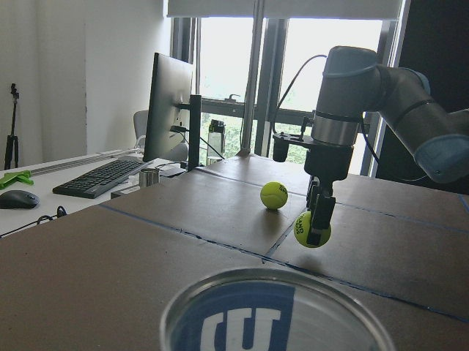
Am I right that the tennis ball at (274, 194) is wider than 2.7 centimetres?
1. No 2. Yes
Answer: 2
